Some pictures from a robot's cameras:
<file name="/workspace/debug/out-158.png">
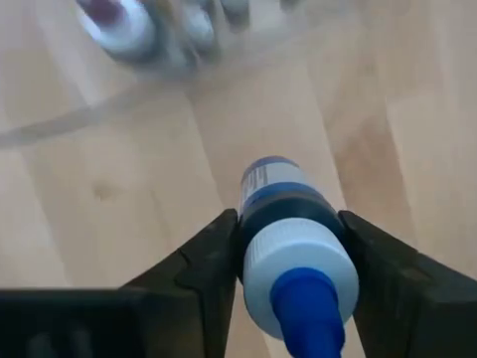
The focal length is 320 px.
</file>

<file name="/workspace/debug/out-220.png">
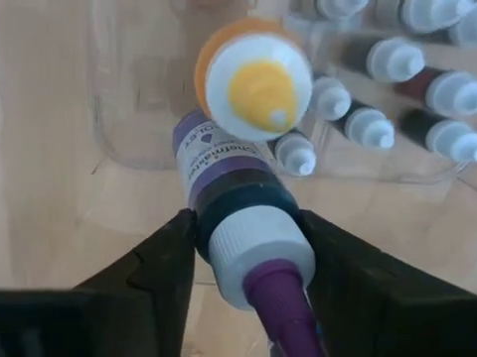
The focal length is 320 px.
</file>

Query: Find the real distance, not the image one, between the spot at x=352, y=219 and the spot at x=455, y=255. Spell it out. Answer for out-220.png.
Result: Eight centimetres.
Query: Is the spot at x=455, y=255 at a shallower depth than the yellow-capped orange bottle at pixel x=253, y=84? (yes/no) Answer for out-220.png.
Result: No.
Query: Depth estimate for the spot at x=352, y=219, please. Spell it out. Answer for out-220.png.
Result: Twenty-two centimetres.
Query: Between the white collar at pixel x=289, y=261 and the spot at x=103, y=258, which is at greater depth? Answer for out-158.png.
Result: The spot at x=103, y=258.
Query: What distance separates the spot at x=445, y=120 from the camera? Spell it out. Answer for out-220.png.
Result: Seventeen centimetres.
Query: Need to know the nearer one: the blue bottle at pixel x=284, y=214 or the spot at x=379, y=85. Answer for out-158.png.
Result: The blue bottle at pixel x=284, y=214.
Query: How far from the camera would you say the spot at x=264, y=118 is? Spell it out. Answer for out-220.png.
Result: Eight centimetres.
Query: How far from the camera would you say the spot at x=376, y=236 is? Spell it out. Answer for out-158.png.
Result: Eight centimetres.
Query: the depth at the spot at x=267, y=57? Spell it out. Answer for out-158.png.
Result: Twenty-four centimetres.
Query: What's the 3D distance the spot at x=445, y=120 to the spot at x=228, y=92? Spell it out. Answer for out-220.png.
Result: Fourteen centimetres.
